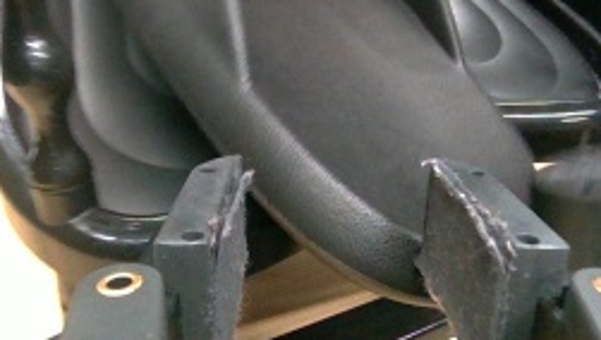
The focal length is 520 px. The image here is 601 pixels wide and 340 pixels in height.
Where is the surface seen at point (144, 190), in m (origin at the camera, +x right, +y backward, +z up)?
(-0.046, -0.154, -0.006)

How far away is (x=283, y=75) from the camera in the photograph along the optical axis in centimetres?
15.2

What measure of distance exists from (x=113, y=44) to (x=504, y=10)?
210mm

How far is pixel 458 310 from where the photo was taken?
86 millimetres

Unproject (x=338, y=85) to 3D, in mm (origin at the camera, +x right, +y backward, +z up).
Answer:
(12, -159, 26)

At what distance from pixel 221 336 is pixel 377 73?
0.114 m

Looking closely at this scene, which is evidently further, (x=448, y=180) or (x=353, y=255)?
(x=353, y=255)

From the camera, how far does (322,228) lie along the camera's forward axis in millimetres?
126

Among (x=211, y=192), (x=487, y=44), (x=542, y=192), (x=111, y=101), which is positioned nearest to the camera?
(x=211, y=192)

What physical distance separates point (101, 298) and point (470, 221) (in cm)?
5.5

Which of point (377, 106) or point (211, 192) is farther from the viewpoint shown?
point (377, 106)

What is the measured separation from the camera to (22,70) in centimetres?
11.6

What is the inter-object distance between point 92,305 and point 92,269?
0.082 m

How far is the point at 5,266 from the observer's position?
0.284 metres

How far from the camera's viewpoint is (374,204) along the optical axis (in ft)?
0.403

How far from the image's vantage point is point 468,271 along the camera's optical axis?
0.083 m

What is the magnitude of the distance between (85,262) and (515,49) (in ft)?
0.738

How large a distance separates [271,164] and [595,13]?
154.2 centimetres

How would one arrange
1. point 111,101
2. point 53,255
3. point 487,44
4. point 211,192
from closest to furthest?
point 211,192 < point 53,255 < point 111,101 < point 487,44

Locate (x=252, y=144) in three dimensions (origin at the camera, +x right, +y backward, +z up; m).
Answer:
(-0.012, -0.132, 0.006)

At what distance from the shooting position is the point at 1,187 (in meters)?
0.145

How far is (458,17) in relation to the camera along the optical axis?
10.74 inches

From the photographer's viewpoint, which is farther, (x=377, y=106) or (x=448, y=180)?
(x=377, y=106)
